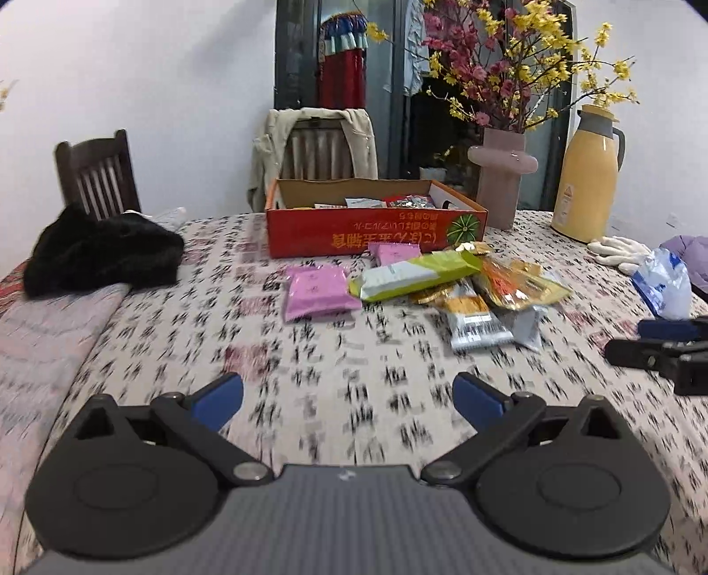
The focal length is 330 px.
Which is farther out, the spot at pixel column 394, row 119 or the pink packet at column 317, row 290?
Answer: spot at pixel column 394, row 119
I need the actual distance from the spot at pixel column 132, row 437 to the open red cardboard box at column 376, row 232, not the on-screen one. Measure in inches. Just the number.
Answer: 16.5
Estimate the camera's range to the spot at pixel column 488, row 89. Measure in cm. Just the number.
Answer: 48.8
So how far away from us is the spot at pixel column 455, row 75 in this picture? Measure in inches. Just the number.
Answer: 19.6
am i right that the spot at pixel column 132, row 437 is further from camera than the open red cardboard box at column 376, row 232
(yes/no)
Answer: No.
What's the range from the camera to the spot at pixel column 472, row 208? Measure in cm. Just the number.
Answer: 50.2
